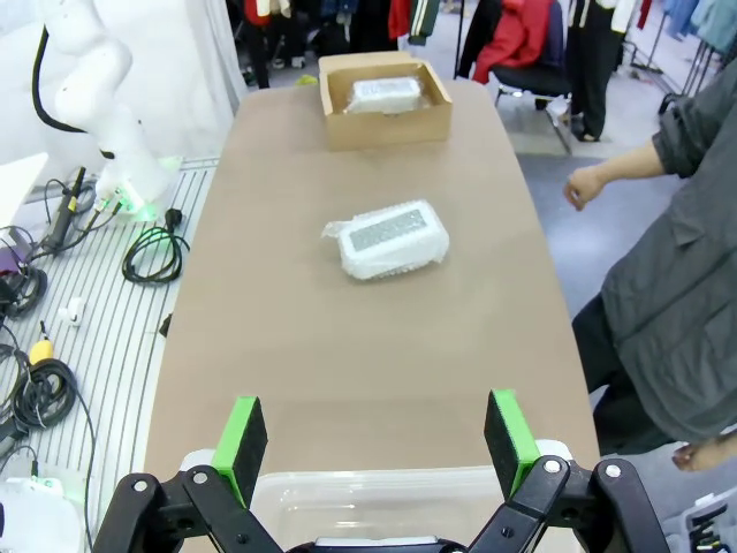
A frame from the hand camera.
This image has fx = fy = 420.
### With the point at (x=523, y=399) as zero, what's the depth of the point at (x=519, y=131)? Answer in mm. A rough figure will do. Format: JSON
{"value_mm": 1782}

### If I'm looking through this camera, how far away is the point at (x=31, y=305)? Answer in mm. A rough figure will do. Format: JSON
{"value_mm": 765}

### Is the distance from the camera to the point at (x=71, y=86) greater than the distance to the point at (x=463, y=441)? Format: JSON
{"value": true}

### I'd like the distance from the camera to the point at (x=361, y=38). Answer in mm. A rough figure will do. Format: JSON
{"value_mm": 1750}

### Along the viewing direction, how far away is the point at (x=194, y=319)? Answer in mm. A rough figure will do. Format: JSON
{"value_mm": 595}

